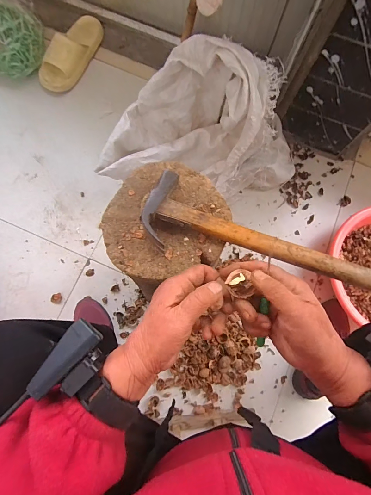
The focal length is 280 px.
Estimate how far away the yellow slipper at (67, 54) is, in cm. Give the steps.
Edges: (92, 16), (47, 90)
True size across the view ≈ 27.4 cm
Size in pixels = sqrt((92 - 47)^2 + (90 - 16)^2) = 87 px
Depth = focal length * true size / size in pixels = 280 * 27.4 / 87 = 88.2 cm
